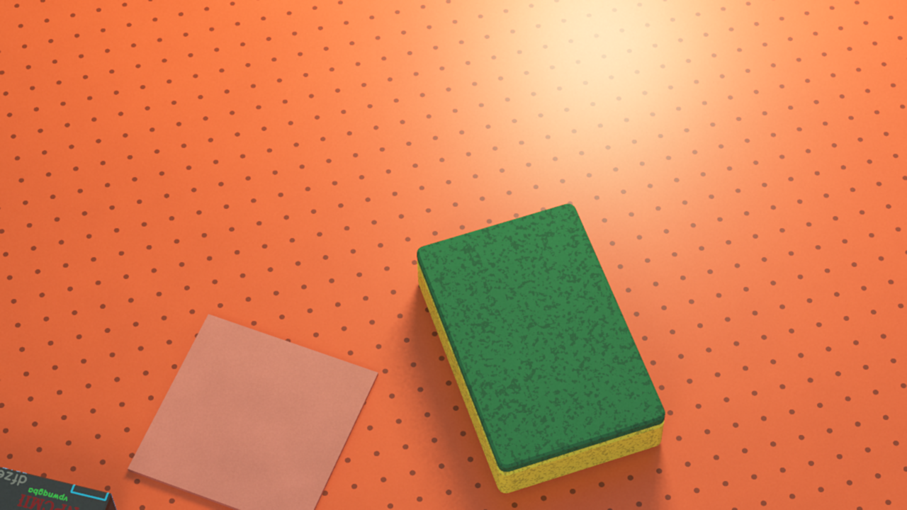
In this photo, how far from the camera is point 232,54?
1032 mm

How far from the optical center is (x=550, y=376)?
91.1 cm

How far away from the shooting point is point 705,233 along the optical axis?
0.978 meters

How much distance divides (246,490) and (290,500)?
0.74 inches

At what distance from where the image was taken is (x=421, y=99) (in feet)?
3.337

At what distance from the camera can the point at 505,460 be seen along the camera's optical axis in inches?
35.10

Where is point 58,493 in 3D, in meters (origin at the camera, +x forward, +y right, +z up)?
(0.884, -0.157, -0.095)

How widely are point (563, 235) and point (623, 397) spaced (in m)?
0.081

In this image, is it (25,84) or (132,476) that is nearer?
(132,476)

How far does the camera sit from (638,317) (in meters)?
0.956

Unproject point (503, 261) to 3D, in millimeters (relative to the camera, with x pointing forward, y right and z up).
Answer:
(940, 21, -3)

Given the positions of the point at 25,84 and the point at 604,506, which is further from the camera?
the point at 25,84

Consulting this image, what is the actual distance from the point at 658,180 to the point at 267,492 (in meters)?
0.227

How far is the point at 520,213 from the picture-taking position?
984mm

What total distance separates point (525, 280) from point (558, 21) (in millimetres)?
159

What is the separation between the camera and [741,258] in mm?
970
